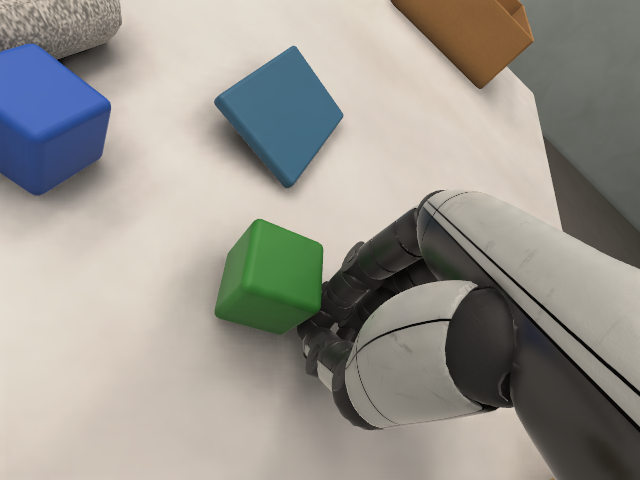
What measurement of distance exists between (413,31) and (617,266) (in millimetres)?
813

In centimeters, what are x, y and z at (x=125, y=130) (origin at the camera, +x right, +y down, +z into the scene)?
(-13.6, -7.6, 25.3)

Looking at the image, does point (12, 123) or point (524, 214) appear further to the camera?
point (12, 123)

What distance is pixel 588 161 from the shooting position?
474.9 centimetres

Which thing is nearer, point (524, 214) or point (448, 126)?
point (524, 214)

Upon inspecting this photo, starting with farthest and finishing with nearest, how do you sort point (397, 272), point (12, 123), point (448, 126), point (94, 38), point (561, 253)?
point (448, 126) > point (94, 38) > point (397, 272) > point (12, 123) > point (561, 253)

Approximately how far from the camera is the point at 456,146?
57.7 centimetres

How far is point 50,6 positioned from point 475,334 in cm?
28.2

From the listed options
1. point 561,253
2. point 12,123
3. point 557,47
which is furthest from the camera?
point 557,47

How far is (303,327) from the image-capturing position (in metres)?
0.235

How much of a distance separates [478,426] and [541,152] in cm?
76.2

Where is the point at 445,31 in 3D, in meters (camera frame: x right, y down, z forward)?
(0.264, -0.439, 0.765)

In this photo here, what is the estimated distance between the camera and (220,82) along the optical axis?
0.334 m

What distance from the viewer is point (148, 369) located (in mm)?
190

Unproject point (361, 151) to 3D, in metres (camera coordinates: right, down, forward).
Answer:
(0.047, -0.100, 0.412)

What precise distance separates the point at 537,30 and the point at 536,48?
188 millimetres

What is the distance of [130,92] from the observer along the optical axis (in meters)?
0.272

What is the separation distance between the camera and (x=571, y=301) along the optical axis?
0.080 meters

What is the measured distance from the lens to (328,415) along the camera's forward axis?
23.3cm

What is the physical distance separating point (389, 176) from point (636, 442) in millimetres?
374

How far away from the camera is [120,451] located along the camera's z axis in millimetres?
167

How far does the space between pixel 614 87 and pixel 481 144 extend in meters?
4.936

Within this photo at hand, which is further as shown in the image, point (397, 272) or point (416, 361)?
point (397, 272)
